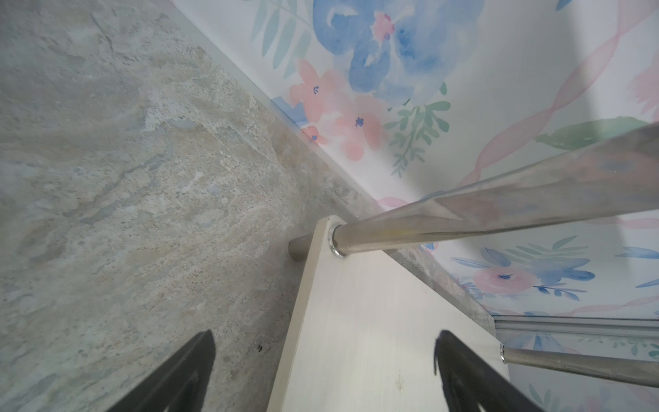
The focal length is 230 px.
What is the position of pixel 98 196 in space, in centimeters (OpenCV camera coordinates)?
(-15.5, -1.0, 15.8)

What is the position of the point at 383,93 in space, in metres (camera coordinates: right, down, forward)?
(0.069, -0.129, 0.270)

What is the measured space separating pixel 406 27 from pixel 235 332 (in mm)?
301

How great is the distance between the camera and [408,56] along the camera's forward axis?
0.772 ft

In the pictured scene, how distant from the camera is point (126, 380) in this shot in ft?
0.478

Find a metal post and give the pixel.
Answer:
[463, 213]

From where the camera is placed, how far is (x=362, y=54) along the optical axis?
24.3 centimetres

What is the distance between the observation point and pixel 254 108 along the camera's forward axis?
26.6 cm

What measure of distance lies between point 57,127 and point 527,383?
0.968 metres

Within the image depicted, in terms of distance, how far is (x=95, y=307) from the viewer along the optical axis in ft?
0.475

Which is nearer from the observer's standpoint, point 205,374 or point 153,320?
point 205,374

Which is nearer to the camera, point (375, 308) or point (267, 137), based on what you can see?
point (375, 308)

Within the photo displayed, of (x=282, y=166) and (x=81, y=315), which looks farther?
(x=282, y=166)

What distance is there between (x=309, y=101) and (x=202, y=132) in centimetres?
14.0

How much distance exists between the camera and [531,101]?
0.242 m

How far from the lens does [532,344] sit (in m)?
0.633

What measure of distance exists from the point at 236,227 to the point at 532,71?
0.316 metres

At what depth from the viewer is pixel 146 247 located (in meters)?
0.169
